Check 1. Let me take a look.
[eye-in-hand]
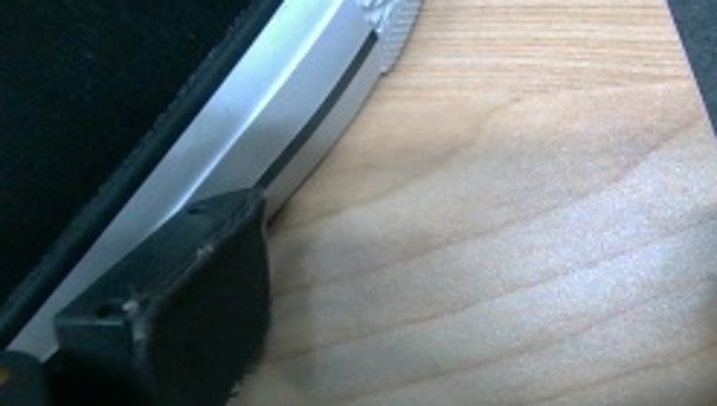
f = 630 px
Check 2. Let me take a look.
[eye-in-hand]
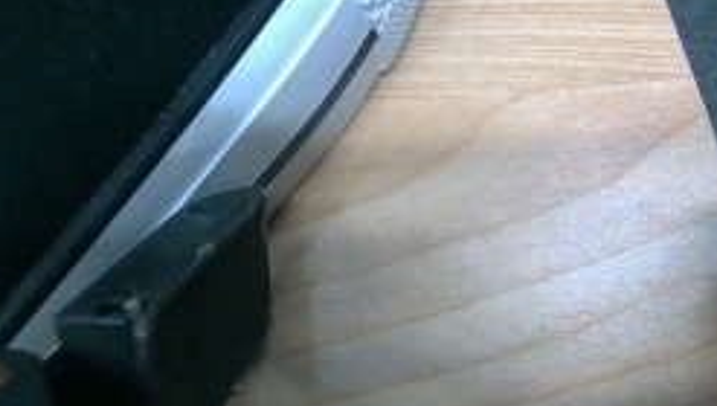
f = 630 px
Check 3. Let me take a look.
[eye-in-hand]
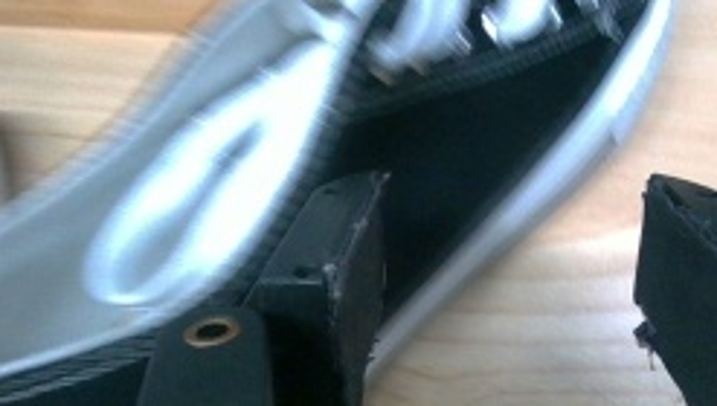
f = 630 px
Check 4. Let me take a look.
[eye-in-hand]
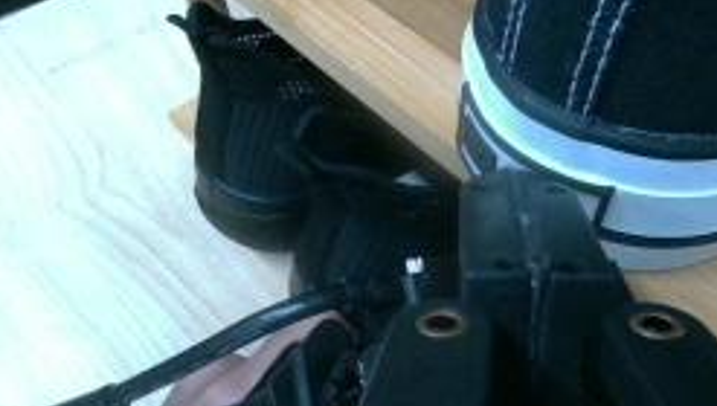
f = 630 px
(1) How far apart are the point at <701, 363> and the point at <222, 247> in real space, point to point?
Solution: 31.6 centimetres
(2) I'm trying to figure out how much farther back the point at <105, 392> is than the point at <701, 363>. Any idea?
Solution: 13.0 centimetres
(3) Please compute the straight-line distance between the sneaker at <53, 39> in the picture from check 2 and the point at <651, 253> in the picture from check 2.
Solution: 9.1 centimetres
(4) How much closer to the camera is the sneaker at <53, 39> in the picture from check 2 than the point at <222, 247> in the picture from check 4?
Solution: 27.9 centimetres
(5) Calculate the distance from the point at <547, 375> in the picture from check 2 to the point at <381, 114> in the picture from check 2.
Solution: 5.6 centimetres
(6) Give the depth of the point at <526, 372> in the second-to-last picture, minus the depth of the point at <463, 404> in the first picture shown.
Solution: 6.6 centimetres
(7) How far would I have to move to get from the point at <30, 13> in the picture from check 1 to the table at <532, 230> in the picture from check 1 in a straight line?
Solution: 7.7 centimetres
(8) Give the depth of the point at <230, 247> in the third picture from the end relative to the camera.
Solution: 7.8 centimetres
